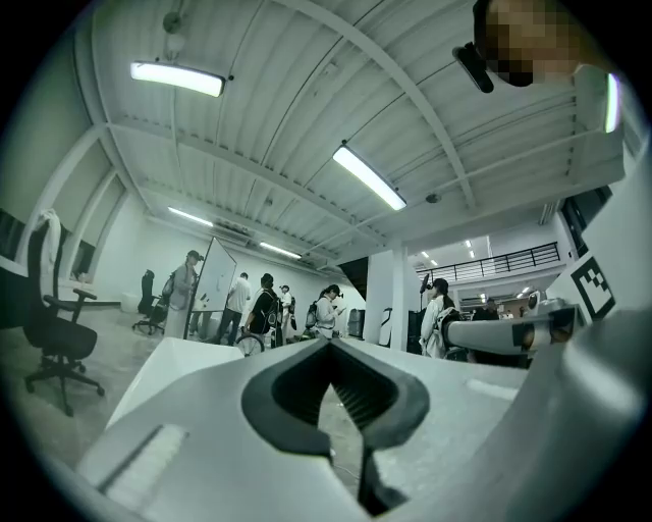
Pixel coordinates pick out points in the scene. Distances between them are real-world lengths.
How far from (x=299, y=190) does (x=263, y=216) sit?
135.5 centimetres

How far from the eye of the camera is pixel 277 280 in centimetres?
468.2

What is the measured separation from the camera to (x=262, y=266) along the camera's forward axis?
445.5 cm

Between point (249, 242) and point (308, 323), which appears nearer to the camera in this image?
point (308, 323)

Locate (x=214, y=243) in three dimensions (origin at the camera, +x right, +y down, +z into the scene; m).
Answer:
(-1.303, -0.216, 1.526)

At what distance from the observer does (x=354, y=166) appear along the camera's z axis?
1.438 m

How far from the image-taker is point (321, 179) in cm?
205.9

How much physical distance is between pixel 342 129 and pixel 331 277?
4651mm

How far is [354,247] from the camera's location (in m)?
3.948

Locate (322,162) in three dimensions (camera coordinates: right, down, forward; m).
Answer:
(-0.074, -1.275, 1.772)

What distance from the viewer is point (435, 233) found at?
2.438 m

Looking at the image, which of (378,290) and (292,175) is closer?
(292,175)

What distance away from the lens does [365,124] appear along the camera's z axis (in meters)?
1.241

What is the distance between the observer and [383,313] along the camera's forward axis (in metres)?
3.245

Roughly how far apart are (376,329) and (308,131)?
3686 millimetres

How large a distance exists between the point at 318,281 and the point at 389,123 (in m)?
4.808

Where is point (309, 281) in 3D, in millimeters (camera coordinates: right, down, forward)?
(-656, 690, 5255)

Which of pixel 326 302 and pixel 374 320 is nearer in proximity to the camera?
pixel 326 302

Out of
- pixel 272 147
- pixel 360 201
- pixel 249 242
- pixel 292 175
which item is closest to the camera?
pixel 272 147

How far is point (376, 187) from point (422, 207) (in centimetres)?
113.2

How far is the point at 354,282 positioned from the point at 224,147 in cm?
451.5

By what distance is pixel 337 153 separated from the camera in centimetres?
131.9

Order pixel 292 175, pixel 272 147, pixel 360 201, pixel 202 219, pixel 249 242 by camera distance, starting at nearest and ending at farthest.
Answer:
pixel 272 147 < pixel 292 175 < pixel 360 201 < pixel 202 219 < pixel 249 242
